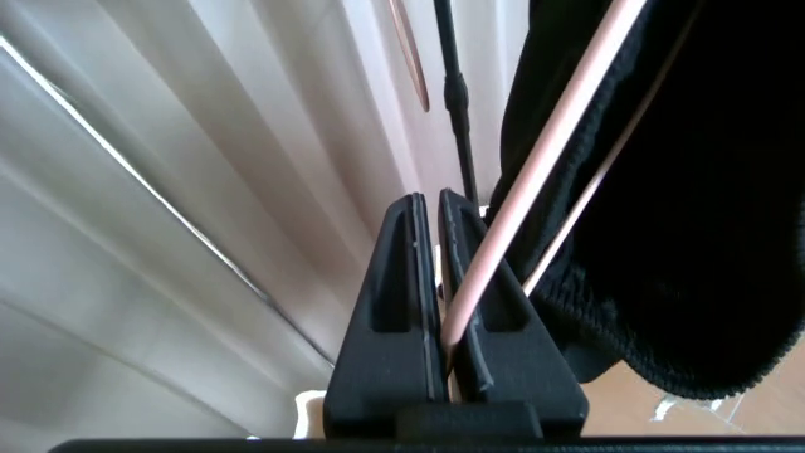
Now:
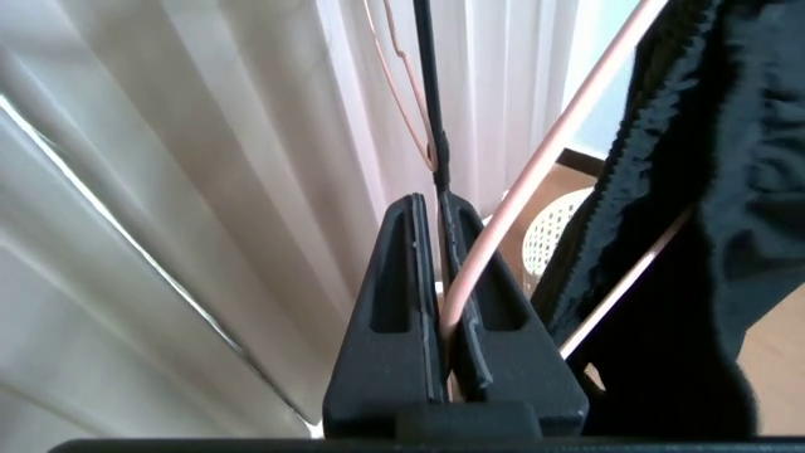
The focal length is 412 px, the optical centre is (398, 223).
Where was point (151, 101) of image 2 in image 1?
[159, 50]
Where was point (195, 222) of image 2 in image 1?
[212, 175]
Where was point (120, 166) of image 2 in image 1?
[132, 118]
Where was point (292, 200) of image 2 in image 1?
[309, 155]
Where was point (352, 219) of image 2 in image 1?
[373, 175]
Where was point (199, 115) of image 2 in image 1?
[209, 64]
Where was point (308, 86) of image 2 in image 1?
[322, 33]
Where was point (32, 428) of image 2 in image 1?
[72, 363]
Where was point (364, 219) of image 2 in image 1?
[385, 176]
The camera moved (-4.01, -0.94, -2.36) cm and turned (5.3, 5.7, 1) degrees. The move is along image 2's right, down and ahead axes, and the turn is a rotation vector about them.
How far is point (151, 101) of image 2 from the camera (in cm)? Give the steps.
Match in image 1: (159, 50)
Lens distortion: small
Corrected for the turn = (159, 50) rotated by (-5.3, -5.7, -1) degrees = (108, 88)
Parallax in x = 108 - 151 = -43 px
Pixels from centre = 108 - 398 = -290 px
Depth = (focal length * move right - pixels from centre * move ahead) / parallax = (412 * (-4.01) - (-290) * (-2.36)) / (-43) = (-1652.12 - 684.4) / (-43) = -2336.52 / (-43) = 54.3 cm
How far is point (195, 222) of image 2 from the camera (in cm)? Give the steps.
Match in image 1: (212, 175)
Lens distortion: small
Corrected for the turn = (212, 175) rotated by (-5.3, -5.7, -1) degrees = (161, 216)
Parallax in x = 161 - 195 = -34 px
Pixels from centre = 161 - 398 = -237 px
Depth = (focal length * move right - pixels from centre * move ahead) / parallax = (412 * (-4.01) - (-237) * (-2.36)) / (-34) = (-1652.12 - 559.32) / (-34) = -2211.44 / (-34) = 65.0 cm
